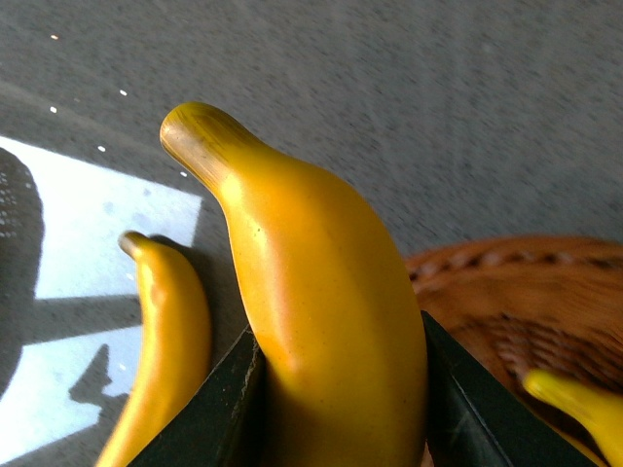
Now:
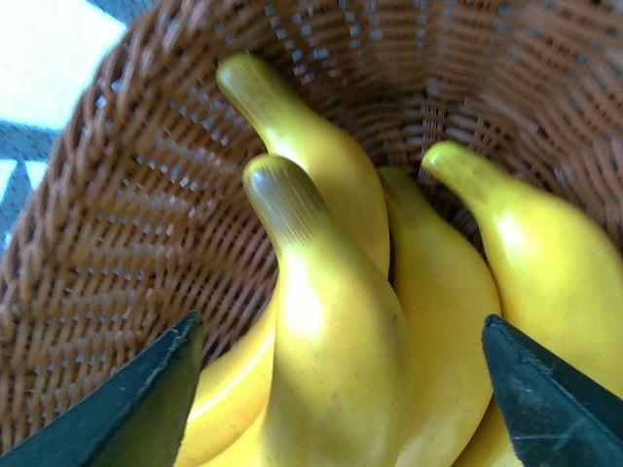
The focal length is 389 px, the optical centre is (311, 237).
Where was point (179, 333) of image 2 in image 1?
on the gripper
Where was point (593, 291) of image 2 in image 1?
out of view
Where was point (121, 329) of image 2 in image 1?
out of view
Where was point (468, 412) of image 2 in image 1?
out of view
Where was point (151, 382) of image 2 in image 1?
on the gripper
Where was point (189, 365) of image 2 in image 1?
on the gripper
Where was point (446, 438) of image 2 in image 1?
out of view
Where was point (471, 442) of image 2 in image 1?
out of view
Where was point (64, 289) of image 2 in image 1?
out of view
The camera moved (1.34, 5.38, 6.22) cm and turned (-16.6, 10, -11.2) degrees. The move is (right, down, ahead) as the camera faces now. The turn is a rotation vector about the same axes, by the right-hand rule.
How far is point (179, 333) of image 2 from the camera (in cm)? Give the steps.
Match in image 1: it moves with the camera, so can't triangulate
Estimated depth ≈ 8.6 cm
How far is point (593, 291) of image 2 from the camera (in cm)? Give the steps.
Match in image 1: out of view, so can't triangulate
Estimated depth ≈ 12.0 cm
